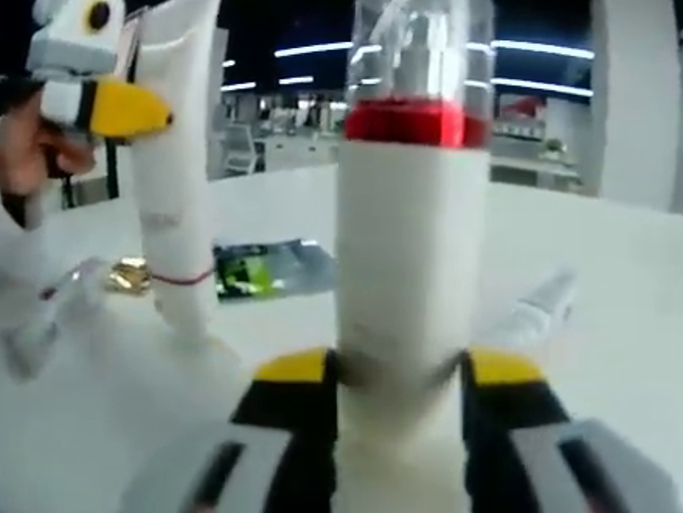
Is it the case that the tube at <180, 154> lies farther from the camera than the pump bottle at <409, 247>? Yes.
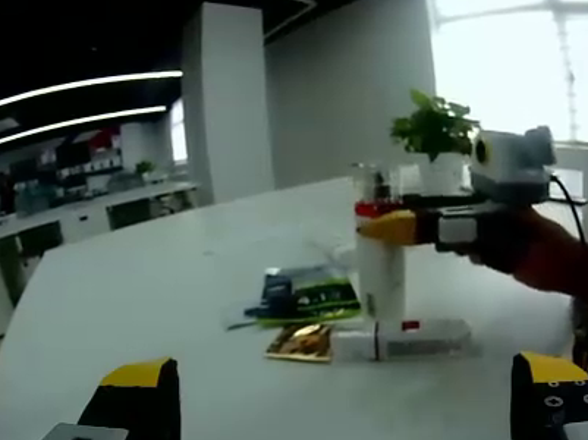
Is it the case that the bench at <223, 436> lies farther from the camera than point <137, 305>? No.
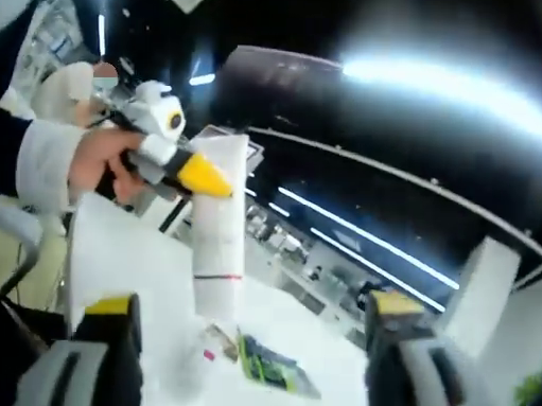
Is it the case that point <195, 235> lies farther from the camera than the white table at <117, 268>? No.
